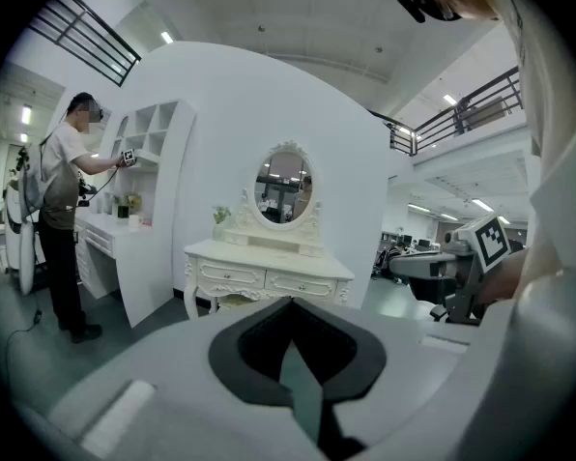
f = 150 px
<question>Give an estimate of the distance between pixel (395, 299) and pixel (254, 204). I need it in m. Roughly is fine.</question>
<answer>2.8</answer>
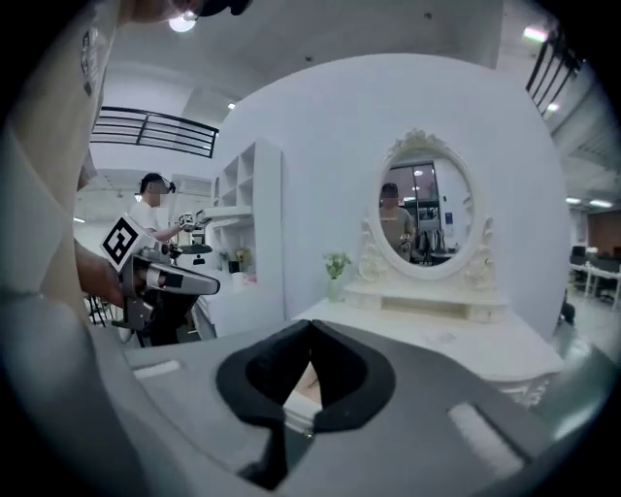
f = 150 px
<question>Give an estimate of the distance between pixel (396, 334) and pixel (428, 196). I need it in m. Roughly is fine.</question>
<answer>0.7</answer>
